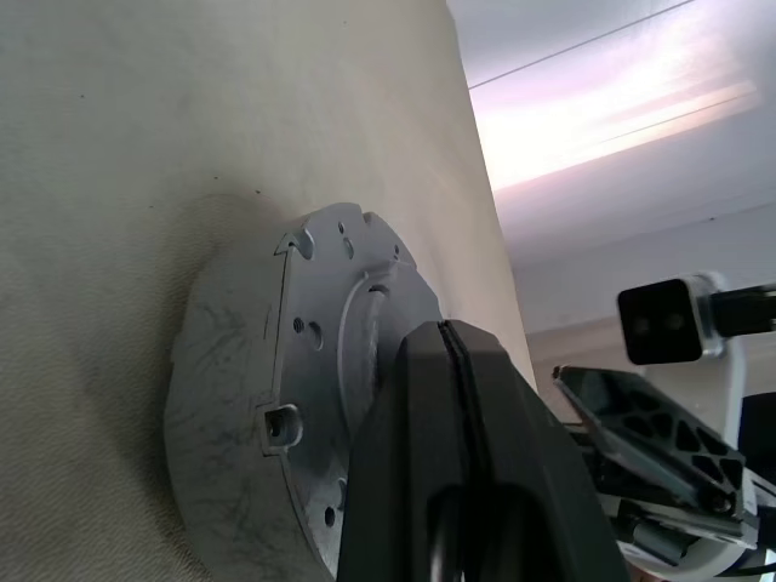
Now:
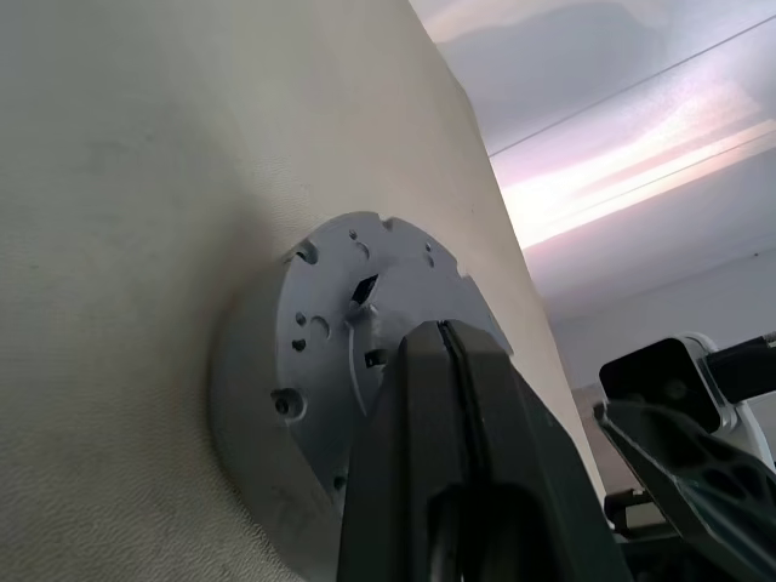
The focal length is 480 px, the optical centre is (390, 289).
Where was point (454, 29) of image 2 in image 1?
out of view
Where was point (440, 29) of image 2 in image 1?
out of view
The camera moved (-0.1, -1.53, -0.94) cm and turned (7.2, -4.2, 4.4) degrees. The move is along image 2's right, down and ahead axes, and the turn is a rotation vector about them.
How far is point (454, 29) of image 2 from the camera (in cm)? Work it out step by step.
Same point in image 1: out of view, so can't triangulate
Depth ≈ 61.1 cm
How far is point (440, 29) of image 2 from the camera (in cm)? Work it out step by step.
Same point in image 1: out of view, so can't triangulate
Depth ≈ 60.8 cm
